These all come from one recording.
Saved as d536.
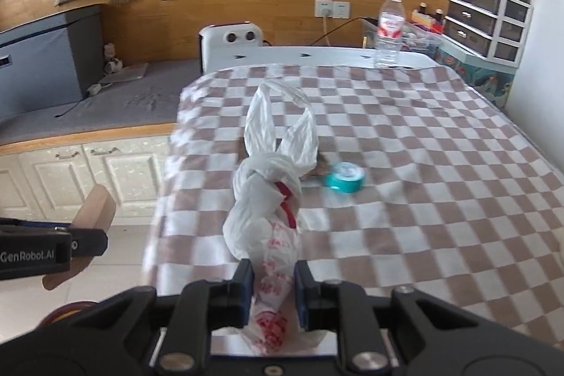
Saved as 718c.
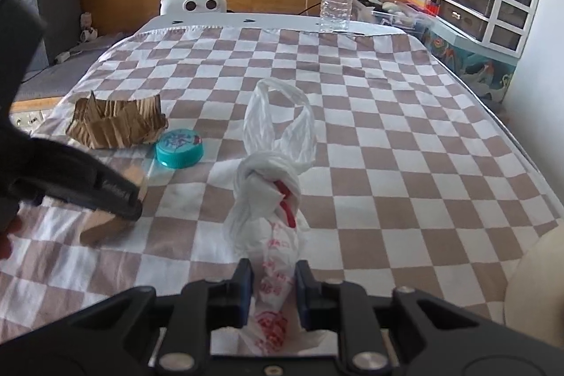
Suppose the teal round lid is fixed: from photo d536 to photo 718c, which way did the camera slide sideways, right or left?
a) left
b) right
b
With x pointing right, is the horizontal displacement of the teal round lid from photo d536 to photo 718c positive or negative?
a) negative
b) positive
a
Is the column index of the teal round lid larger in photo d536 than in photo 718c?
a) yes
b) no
a
